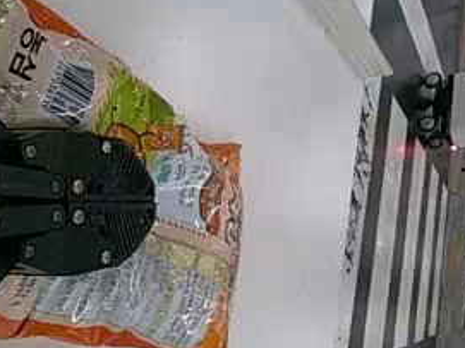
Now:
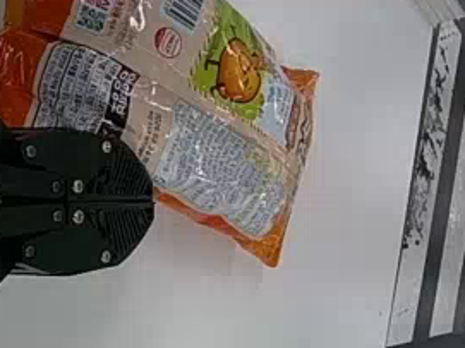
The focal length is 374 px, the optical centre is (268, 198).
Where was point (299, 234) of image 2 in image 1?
[239, 317]
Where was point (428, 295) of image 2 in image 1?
[359, 321]
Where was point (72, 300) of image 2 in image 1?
out of view
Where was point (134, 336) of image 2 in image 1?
out of view
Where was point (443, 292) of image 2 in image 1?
[373, 316]
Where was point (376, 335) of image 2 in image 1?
out of view
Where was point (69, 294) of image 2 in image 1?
out of view
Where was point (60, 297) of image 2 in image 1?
out of view
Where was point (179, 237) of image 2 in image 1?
out of view
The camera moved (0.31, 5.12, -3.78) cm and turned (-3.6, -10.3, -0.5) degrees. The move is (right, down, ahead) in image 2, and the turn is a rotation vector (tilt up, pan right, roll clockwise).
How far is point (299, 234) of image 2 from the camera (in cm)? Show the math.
In image 1: (239, 317)
Lens distortion: small
Without the rotation = (239, 317) rotated by (3.6, 10.3, 0.5) degrees = (305, 292)
Disparity in y = 292 - 234 = 58 px
Pixels from centre = 292 - 198 = 94 px
Depth = (focal length * move down - pixels from centre * move ahead) / disparity = (374 * 5.12 - 94 * (-3.78)) / 58 = (1914.88 - (-355.32)) / 58 = 2270.2 / 58 = 39.1 cm
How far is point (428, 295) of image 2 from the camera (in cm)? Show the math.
In image 1: (359, 321)
Lens distortion: small
Without the rotation = (359, 321) rotated by (3.6, 10.3, 0.5) degrees = (431, 303)
Disparity in y = 303 - 295 = 8 px, too small to triangulate
Depth: about 270.0 cm
